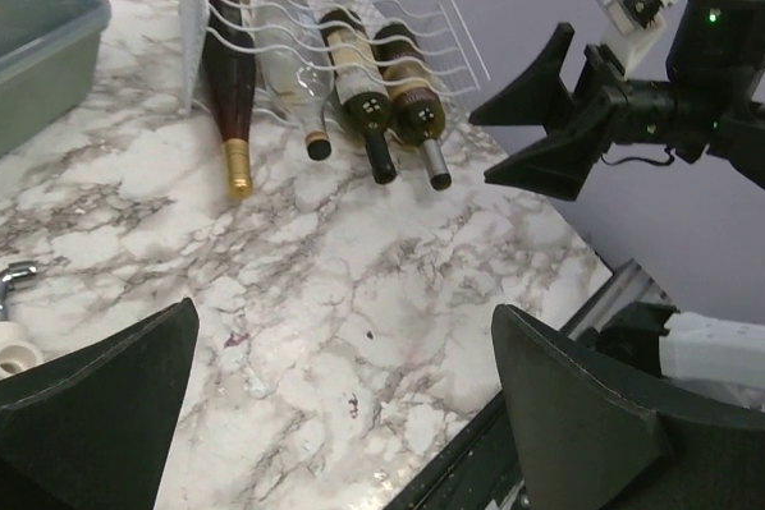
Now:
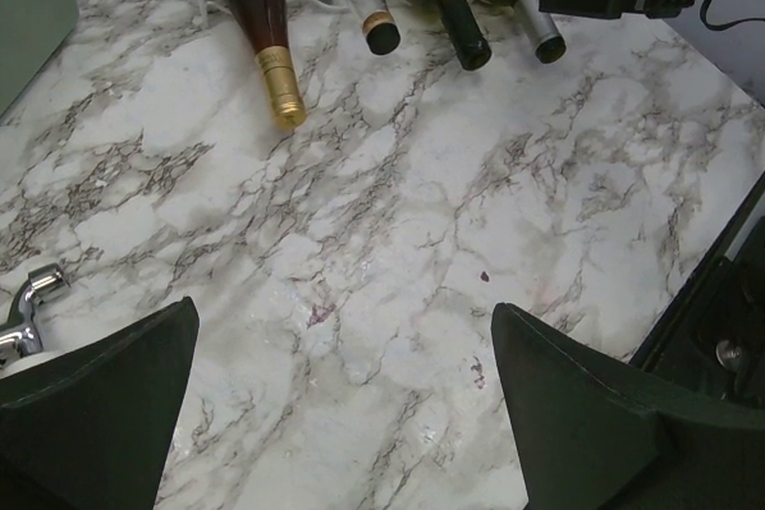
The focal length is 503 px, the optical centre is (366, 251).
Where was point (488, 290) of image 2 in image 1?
[370, 345]
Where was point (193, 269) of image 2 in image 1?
[141, 287]
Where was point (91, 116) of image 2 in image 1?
[83, 162]
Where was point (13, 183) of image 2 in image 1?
[8, 197]
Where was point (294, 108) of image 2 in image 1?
[245, 184]
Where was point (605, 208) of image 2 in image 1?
[470, 302]
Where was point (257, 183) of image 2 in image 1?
[205, 234]
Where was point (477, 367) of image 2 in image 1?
[354, 401]
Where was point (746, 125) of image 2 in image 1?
[581, 263]
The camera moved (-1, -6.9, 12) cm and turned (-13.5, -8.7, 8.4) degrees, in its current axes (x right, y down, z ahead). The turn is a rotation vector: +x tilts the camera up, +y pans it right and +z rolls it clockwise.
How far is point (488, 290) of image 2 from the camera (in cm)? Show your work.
Same point in image 1: (370, 345)
Lens distortion: small
With the camera's turn undone = (370, 345) rotated by (13.5, 8.7, -8.4) degrees = (452, 219)
Shift in y = 219 - 290 = -71 px
Pixels from centre = 219 - 251 = -32 px
Depth = (focal length · move down - pixels from centre · move ahead) / shift = (503 · (-6.9) - (-32) · 12) / (-71) = (-3470.7 - (-384)) / (-71) = -3086.7 / (-71) = 43.5 cm
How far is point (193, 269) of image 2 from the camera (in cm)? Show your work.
Same point in image 1: (141, 287)
Lens distortion: small
With the camera's turn undone = (141, 287) rotated by (13.5, 8.7, -8.4) degrees = (225, 195)
Shift in y = 195 - 269 = -74 px
Pixels from centre = 195 - 251 = -56 px
Depth = (focal length · move down - pixels from centre · move ahead) / shift = (503 · (-6.9) - (-56) · 12) / (-74) = (-3470.7 - (-672)) / (-74) = -2798.7 / (-74) = 37.8 cm
